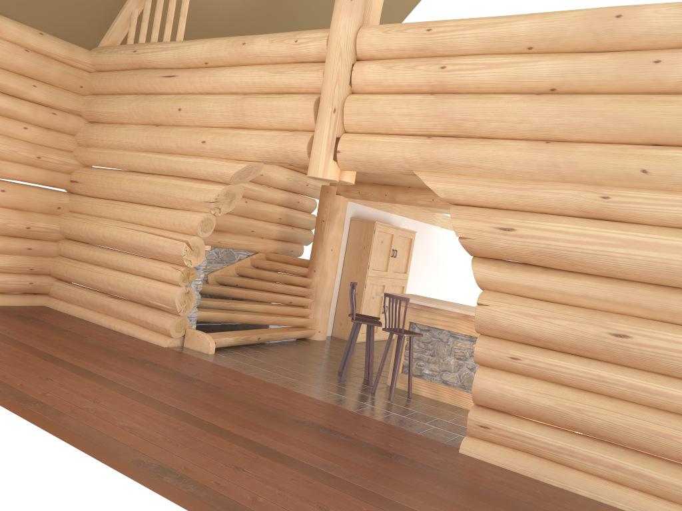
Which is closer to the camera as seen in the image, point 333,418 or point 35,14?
point 333,418

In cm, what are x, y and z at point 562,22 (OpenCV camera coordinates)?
(215, -226, 574)

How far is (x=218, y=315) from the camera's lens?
9.31m

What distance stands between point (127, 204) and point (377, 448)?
19.4 ft

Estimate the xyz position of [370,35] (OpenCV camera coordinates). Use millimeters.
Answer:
(349, -2589, 6947)

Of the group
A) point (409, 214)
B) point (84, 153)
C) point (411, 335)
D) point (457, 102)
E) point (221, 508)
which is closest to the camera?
point (221, 508)

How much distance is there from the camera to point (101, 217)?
31.6 feet

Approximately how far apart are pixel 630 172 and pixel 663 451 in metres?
2.42

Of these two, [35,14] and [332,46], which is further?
[35,14]

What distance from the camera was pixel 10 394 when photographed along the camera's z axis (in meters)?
5.40

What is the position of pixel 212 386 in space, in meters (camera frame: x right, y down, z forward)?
(-1.48, 1.50, 6.77)

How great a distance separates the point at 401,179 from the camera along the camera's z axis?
9.47m

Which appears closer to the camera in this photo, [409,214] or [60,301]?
[60,301]

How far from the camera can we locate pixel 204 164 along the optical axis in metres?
8.29

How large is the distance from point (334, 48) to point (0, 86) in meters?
5.33

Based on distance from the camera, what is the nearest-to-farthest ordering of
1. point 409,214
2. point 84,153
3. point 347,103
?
point 347,103 < point 84,153 < point 409,214

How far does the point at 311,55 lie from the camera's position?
24.6ft

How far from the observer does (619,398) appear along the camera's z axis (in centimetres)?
527

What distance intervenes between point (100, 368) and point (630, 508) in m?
5.53

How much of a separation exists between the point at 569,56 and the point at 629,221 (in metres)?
1.73

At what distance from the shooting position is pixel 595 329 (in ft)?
17.5

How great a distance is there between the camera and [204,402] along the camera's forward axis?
6.09m

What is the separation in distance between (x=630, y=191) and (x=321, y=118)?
3517mm
